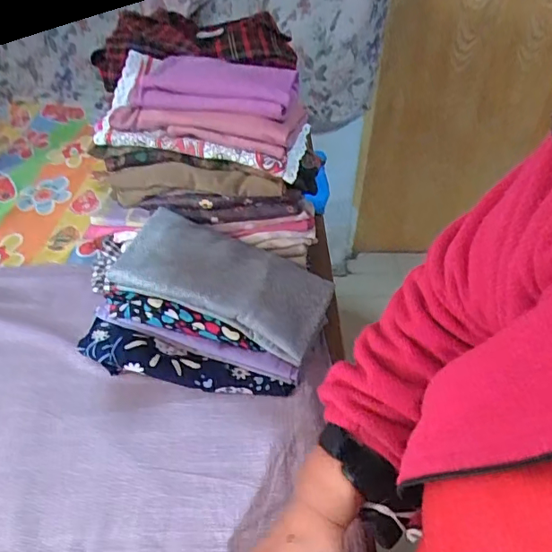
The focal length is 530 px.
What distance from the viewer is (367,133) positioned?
155.7cm

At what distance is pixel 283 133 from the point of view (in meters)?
0.791

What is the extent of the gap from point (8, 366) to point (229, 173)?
1.418 feet

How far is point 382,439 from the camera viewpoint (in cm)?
41.9

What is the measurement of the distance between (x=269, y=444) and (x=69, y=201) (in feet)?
2.403

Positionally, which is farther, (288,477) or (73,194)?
(73,194)

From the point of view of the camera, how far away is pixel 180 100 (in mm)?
807

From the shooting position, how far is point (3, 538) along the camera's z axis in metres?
0.561

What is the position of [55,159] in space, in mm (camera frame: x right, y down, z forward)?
(-564, -298, 1344)

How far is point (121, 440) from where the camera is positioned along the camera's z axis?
65.4 centimetres

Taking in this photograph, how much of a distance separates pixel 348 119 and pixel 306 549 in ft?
4.465

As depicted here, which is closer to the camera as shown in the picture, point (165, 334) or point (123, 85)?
point (165, 334)

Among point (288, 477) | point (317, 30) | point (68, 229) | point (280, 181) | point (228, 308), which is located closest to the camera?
point (288, 477)

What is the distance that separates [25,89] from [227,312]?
1301mm

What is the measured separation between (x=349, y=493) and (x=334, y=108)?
1283 millimetres

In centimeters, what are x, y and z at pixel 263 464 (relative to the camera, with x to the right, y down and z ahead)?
(-1.5, 22.7, 63.3)

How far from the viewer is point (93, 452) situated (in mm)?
642

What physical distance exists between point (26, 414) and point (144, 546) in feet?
0.832

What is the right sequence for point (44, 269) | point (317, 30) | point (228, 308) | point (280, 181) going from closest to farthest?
1. point (228, 308)
2. point (280, 181)
3. point (44, 269)
4. point (317, 30)

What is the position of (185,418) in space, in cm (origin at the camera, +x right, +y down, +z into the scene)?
(-11.6, 18.5, 68.1)

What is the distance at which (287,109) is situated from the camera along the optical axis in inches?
31.52

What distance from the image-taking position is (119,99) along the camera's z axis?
3.025 feet
